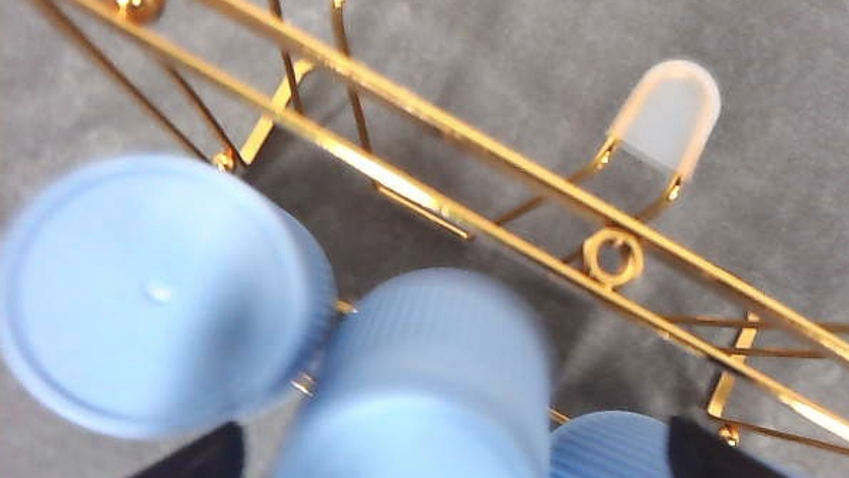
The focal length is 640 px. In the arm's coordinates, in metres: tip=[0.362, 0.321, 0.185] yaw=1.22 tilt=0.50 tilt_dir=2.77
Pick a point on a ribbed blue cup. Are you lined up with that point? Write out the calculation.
Ribbed blue cup: pixel (164, 298)
Where the gripper would land: (461, 440)
Gap right in the picture ≈ -0.059 m
Gap up in the picture ≈ 0.026 m
Picture right, in the arm's axes = (cos(yaw), sin(yaw)) = (cos(1.22), sin(1.22)) = (0.344, 0.939)
Picture up, in the arm's axes = (-sin(yaw), cos(yaw)) = (-0.939, 0.344)
Move = gap right · picture right + gap up · picture up = -0.059 · (0.344, 0.939) + 0.026 · (-0.939, 0.344) = (-0.045, -0.046) m
New position = tip + move = (0.362, 0.321) + (-0.045, -0.046) = (0.317, 0.275) m
Length of the move = √((-0.045)² + (-0.046)²) = 0.064 m
Lined up (within 0.02 m)? 0.064 ≥ 0.02, so no
